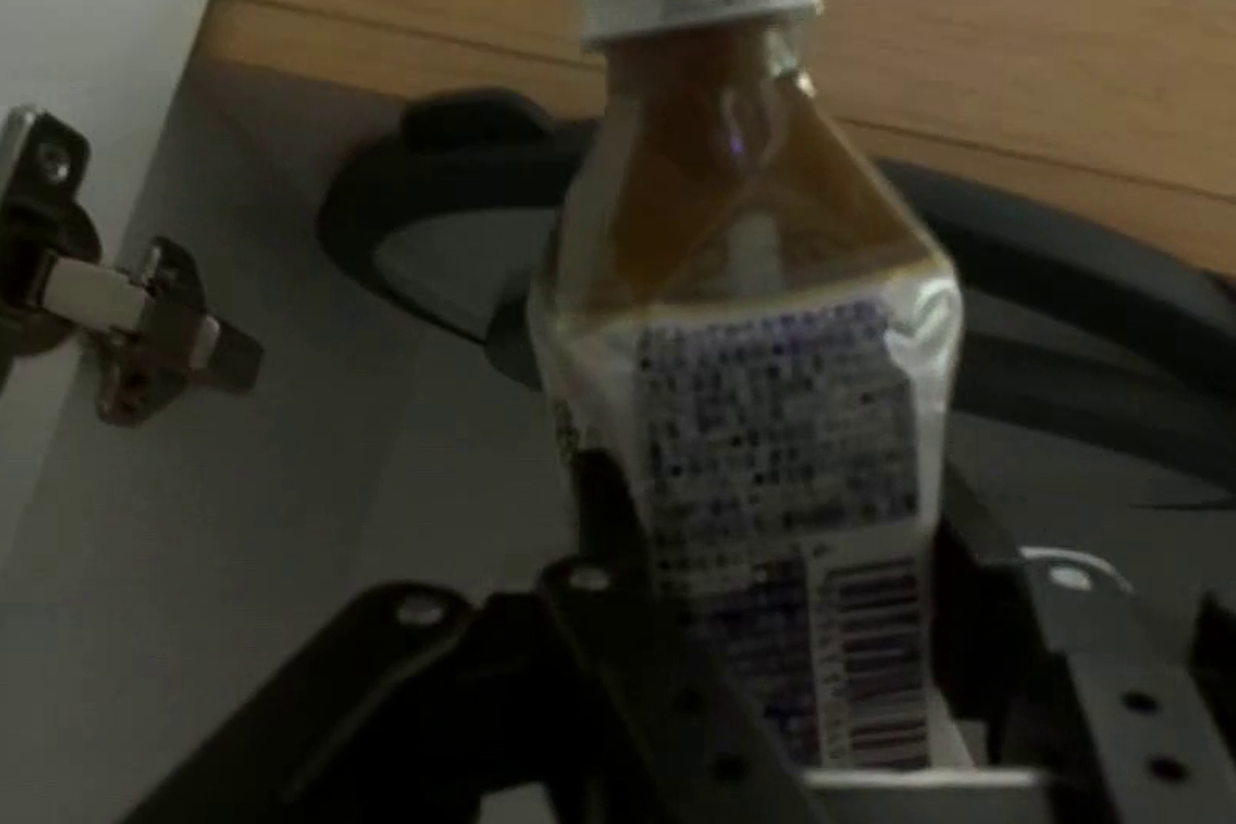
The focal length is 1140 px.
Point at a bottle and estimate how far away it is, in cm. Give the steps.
Position in the image: (745, 297)
Opposite edges: (530, 301), (962, 318)
Apparent size = √((962 - 530)² + (318 - 301)²) = 432 px
Physical size ≈ 5.3 cm
Depth = focal length × physical size / apparent size = 1140 × 5.3 / 432 = 14.0 cm
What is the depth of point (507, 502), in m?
0.51
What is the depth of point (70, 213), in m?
0.25
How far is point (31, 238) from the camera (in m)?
0.24
